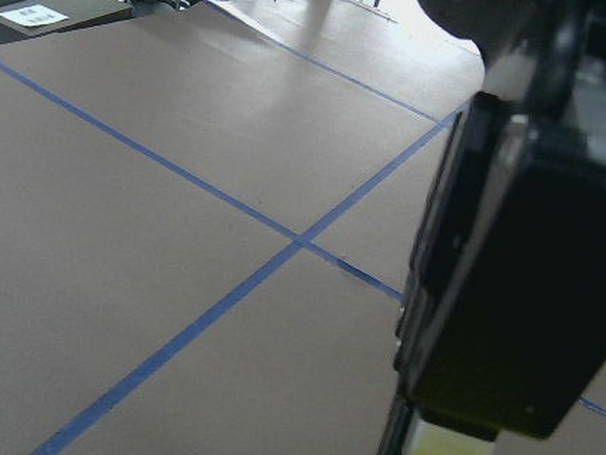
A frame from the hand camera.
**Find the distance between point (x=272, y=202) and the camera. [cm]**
Estimated at 60.6cm.

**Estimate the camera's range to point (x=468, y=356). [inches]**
It's roughly 4.7in from the lens.

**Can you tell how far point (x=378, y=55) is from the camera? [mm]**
Its depth is about 1044mm.

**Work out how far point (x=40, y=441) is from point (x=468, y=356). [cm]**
Straight line: 29.2cm.

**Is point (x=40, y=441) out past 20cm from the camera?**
Yes

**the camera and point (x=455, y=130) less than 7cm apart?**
No

